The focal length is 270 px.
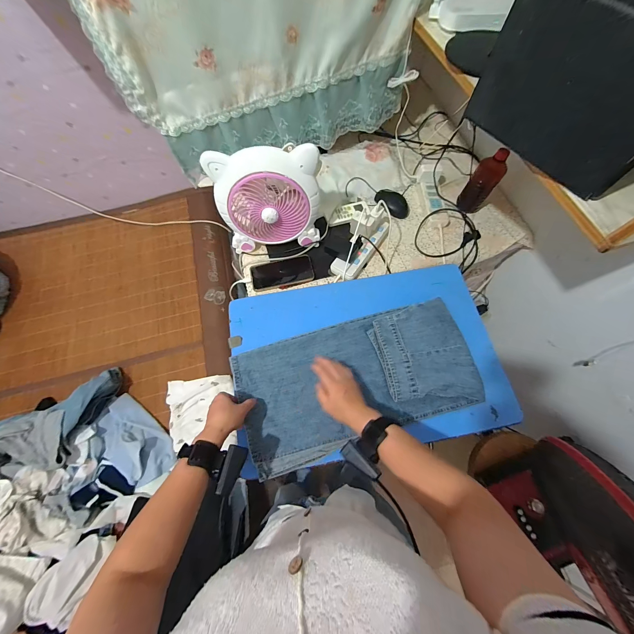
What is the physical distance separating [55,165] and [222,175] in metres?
0.902

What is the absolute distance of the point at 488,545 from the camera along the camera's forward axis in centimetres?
26.7

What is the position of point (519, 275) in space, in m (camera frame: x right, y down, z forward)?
(0.630, -0.128, 0.832)

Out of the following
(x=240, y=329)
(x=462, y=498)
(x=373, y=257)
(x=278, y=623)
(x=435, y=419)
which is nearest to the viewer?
(x=278, y=623)

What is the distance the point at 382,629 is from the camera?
17.0cm

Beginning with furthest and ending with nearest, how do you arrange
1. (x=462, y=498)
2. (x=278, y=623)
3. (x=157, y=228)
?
(x=157, y=228) > (x=462, y=498) > (x=278, y=623)

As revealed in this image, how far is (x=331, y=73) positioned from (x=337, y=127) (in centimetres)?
13.2

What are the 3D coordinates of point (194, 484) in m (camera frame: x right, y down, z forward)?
(-0.173, 0.236, 0.377)

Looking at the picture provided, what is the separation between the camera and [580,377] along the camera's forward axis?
28.17 inches

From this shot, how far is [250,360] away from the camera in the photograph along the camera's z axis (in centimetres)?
59.1

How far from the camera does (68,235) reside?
1.123 metres

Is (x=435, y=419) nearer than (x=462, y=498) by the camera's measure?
No

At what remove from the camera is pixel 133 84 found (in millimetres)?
542

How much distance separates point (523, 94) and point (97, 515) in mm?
1269

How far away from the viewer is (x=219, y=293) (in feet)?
3.390

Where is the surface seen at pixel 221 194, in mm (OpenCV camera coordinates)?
(-210, -269, 589)

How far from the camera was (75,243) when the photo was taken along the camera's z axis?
43.59 inches

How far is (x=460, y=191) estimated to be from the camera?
0.781 metres

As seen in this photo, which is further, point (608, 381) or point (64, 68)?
point (64, 68)

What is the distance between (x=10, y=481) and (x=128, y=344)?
1.449 feet

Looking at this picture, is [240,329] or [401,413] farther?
[240,329]

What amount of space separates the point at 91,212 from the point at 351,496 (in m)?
1.453

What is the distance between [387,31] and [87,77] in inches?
34.46
